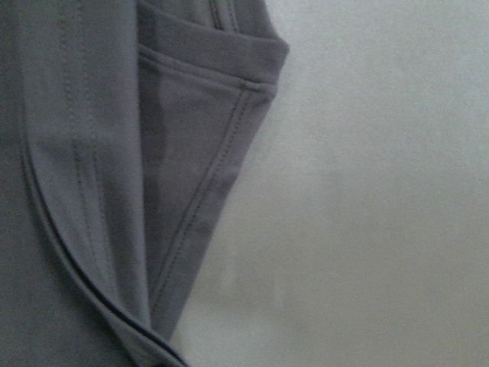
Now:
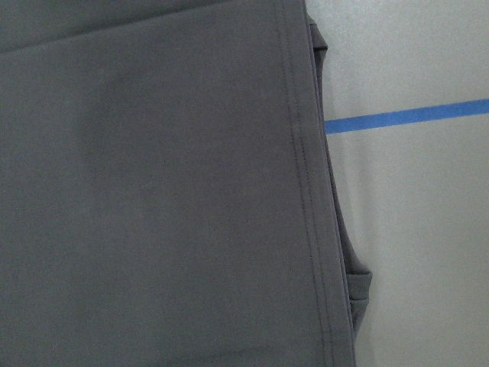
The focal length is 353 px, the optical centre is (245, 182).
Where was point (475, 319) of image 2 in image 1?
[411, 150]
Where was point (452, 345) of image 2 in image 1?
[378, 186]
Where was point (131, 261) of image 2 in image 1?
out of view
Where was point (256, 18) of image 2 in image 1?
out of view
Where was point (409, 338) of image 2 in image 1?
[323, 168]
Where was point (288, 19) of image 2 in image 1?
out of view
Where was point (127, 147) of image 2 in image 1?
out of view
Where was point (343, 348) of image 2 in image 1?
[220, 171]
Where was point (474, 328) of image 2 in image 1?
[409, 164]
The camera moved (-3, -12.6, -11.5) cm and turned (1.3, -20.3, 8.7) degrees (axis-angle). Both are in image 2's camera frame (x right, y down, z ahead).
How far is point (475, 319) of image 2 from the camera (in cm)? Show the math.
Same point in image 1: (411, 150)
Lens distortion: small
Without the rotation = (411, 150) rotated by (-1.3, 20.3, -8.7) degrees = (593, 107)
Shift in y = 107 - 319 = -212 px
Pixels from centre = 107 - 182 = -75 px
Depth = (focal length * move down - pixels from centre * move ahead) / shift = (353 * (-12.6) - (-75) * (-11.5)) / (-212) = (-4447.8 - 862.5) / (-212) = -5310.3 / (-212) = 25.0 cm
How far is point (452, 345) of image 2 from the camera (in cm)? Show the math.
Same point in image 1: (378, 186)
Lens distortion: small
Without the rotation = (378, 186) rotated by (-1.3, 20.3, -8.7) degrees = (550, 160)
Shift in y = 160 - 345 = -185 px
Pixels from centre = 160 - 182 = -22 px
Depth = (focal length * move down - pixels from centre * move ahead) / shift = (353 * (-12.6) - (-22) * (-11.5)) / (-185) = (-4447.8 - 253) / (-185) = -4700.8 / (-185) = 25.4 cm
